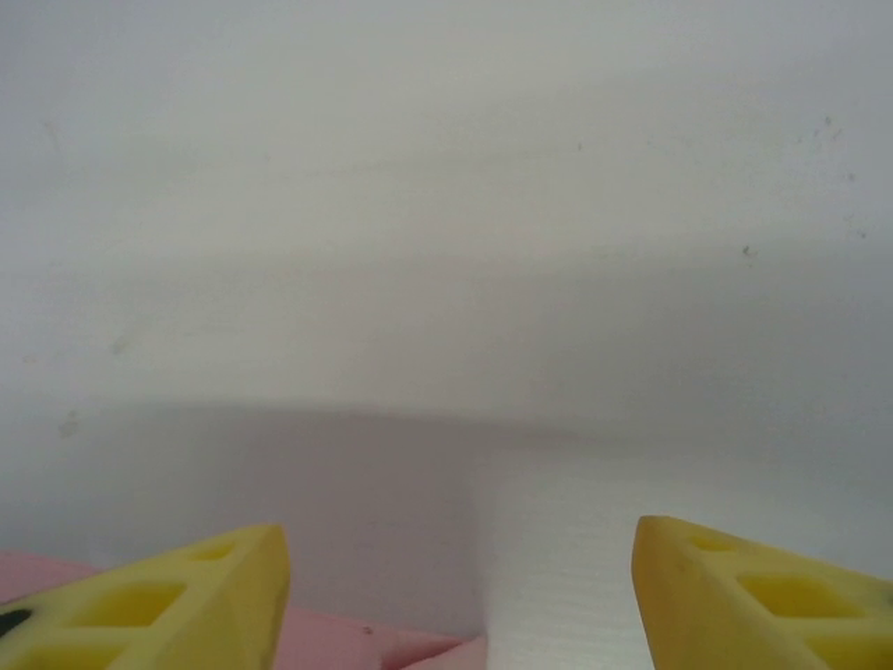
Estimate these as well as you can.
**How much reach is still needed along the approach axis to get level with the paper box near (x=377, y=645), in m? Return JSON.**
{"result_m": 0.074}

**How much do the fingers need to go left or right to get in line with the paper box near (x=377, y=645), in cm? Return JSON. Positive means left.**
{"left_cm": 3.1}

